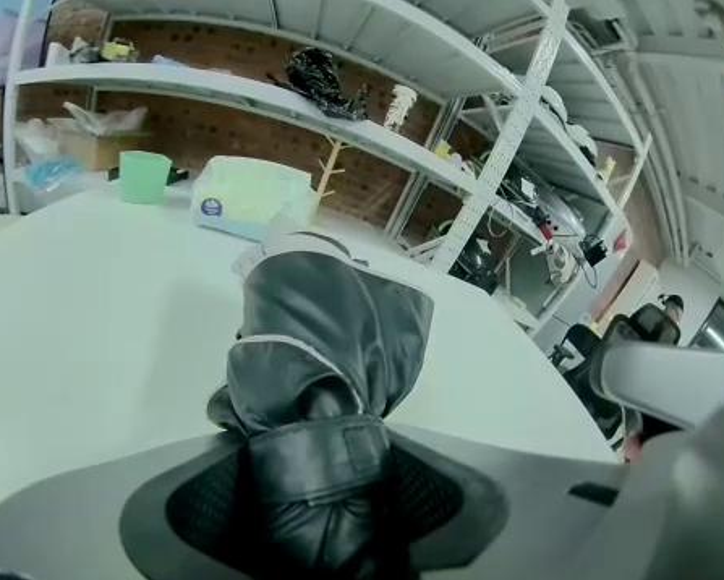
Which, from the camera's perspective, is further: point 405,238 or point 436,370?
point 405,238

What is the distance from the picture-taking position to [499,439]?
17.9cm

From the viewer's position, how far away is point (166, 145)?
999mm

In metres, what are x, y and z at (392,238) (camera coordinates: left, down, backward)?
(-0.181, -0.295, -1.434)

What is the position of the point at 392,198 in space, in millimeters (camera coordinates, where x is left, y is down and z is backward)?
(-202, -572, -1522)

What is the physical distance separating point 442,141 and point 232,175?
1.045 meters

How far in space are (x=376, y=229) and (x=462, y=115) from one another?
0.841 m

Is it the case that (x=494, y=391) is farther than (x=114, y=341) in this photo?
Yes

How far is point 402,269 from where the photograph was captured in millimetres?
428

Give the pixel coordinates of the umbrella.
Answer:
(331, 331)

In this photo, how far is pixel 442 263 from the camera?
1052 mm

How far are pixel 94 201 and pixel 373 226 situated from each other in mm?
1429

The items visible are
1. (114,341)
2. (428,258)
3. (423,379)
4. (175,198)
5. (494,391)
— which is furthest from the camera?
(428,258)

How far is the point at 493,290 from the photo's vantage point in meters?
1.088

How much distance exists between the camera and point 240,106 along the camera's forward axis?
1016mm

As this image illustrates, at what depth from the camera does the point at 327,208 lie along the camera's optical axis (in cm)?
145.1

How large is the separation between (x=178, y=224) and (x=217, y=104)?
51.51 inches

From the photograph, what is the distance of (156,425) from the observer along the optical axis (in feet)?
0.249
